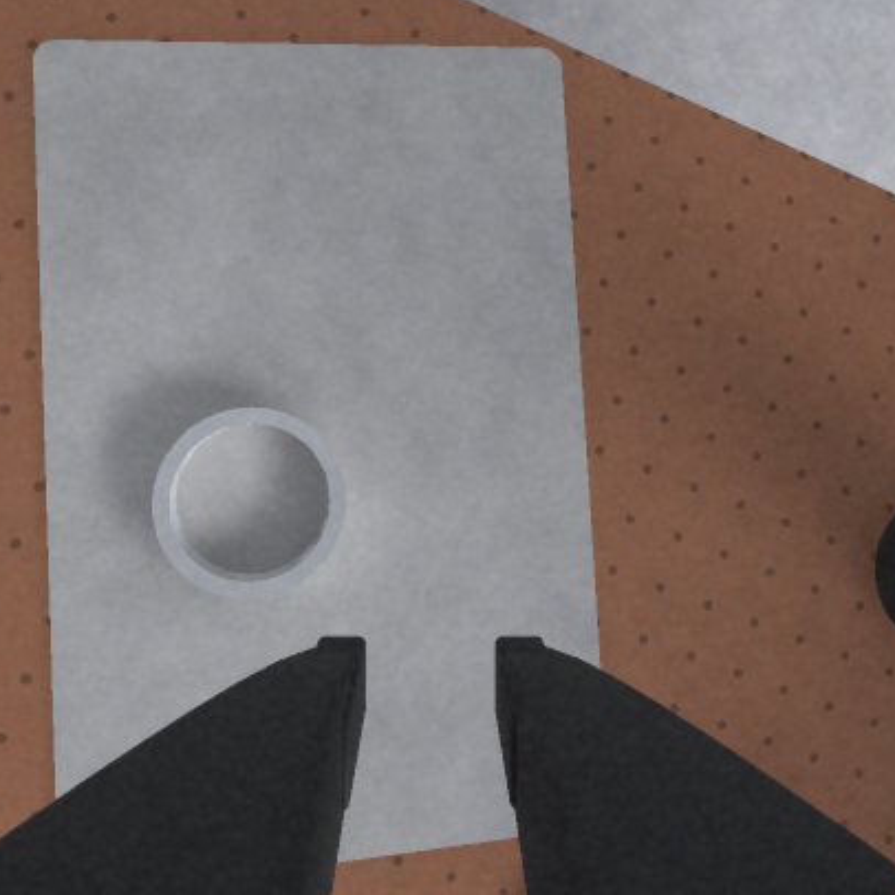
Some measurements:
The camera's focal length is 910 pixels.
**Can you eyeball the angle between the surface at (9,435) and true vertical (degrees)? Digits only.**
90

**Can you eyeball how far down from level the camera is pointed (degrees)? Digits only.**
81

